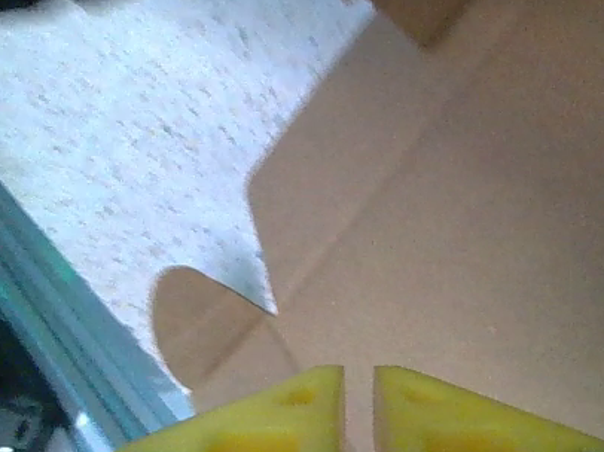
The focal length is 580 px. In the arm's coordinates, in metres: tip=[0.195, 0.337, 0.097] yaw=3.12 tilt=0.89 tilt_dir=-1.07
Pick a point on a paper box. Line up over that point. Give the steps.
Paper box: at (572, 159)
Going straight down, the gripper lands at: (526, 373)
Offset right in the image ≈ 0.020 m
Offset up in the image ≈ 0.060 m
Image right, in the arm's axes = (cos(yaw), sin(yaw)) = (cos(3.12), sin(3.12)) = (-1.000, 0.022)
Image up, in the arm's axes = (-sin(yaw), cos(yaw)) = (-0.022, -1.000)
Move = offset right × image right + offset up × image up = 0.020 × (-1.000, 0.022) + 0.060 × (-0.022, -1.000) = (-0.021, -0.060) m
Target = tip + move = (0.195, 0.337) + (-0.021, -0.060) = (0.174, 0.277) m
Length of the move = √((-0.021)² + (-0.060)²) = 0.064 m
Lined up to begin with (within 0.02 m)? 0.064 ≥ 0.02, so no
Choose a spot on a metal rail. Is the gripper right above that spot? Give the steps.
Metal rail: at (21, 263)
Going straight down, the gripper lands at: (526, 373)
Offset right in the image ≈ -0.278 m
Offset up in the image ≈ 0.054 m
Image right, in the arm's axes = (cos(yaw), sin(yaw)) = (cos(3.12), sin(3.12)) = (-1.000, 0.022)
Image up, in the arm's axes = (-sin(yaw), cos(yaw)) = (-0.022, -1.000)
Move = offset right × image right + offset up × image up = -0.278 × (-1.000, 0.022) + 0.054 × (-0.022, -1.000) = (0.277, -0.060) m
Target = tip + move = (0.195, 0.337) + (0.277, -0.060) = (0.472, 0.277) m
Length of the move = √(0.277² + (-0.060)²) = 0.283 m
Lined up (within 0.02 m)? 0.283 ≥ 0.02, so no
